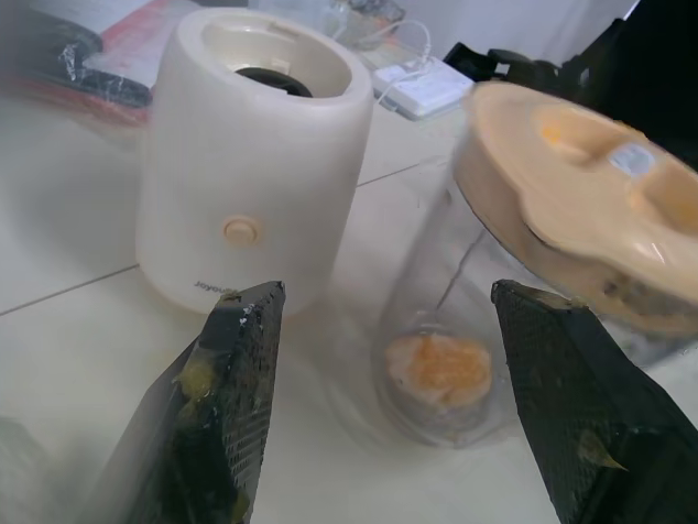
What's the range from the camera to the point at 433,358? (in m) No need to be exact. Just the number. 0.24
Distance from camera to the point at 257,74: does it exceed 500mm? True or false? False.
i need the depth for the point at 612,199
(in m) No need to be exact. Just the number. 0.14
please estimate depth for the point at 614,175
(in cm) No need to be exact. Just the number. 16
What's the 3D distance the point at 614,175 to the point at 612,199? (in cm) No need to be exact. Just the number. 2
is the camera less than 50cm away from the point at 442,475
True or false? True.
